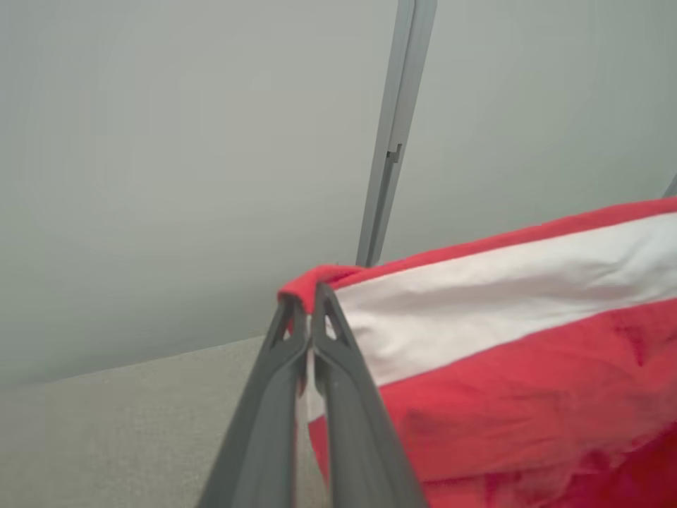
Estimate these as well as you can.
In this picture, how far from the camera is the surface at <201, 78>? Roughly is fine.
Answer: 43 cm.
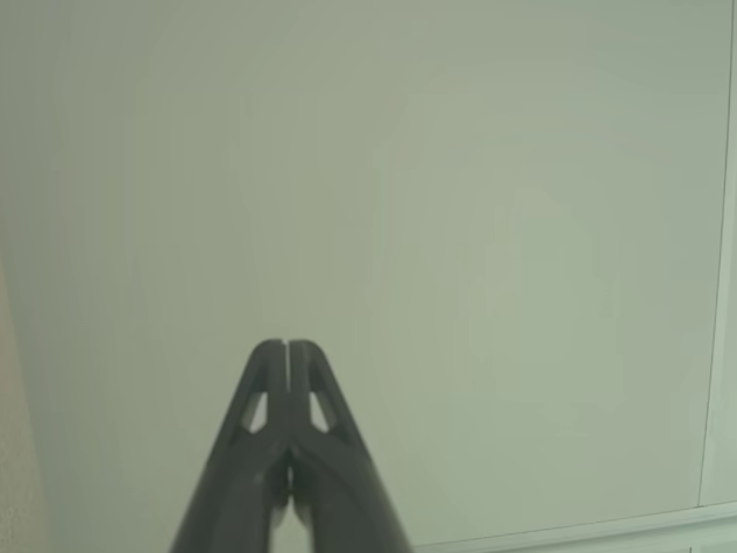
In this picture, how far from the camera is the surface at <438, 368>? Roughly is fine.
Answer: 78 cm.
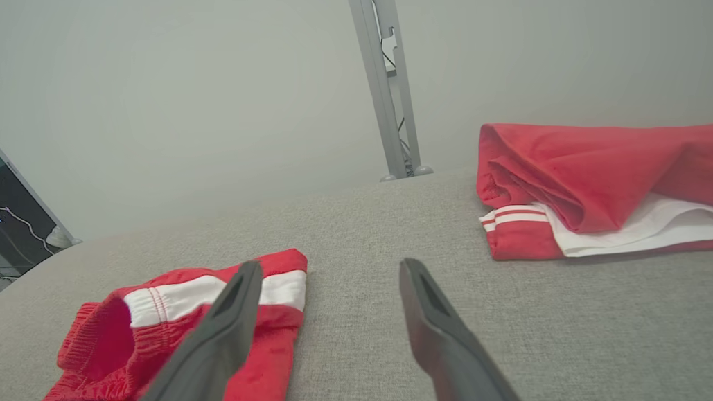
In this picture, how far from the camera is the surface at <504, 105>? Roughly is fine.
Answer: 65 cm.
